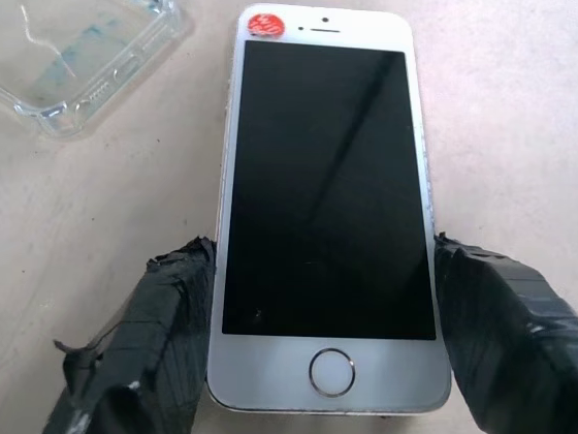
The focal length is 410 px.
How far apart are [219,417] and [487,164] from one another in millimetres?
104

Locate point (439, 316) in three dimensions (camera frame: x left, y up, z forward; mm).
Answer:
(-35, -23, 95)

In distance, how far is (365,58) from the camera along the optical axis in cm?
12.9

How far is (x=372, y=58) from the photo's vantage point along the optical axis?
129 millimetres

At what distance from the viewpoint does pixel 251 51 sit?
125mm

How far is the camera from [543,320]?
6.2cm

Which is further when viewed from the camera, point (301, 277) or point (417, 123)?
point (417, 123)

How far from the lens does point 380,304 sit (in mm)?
96

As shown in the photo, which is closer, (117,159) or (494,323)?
(494,323)

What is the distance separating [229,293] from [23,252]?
0.060 meters

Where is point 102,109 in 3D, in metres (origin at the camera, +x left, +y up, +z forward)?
(0.057, 0.033, 0.123)

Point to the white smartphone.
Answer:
[325,198]

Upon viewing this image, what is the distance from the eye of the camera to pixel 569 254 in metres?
0.116

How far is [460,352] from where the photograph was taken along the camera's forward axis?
85 millimetres

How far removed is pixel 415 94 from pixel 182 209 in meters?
0.079

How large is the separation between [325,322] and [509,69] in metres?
0.110

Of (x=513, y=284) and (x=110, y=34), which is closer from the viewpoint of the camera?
(x=513, y=284)

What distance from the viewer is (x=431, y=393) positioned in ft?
0.292
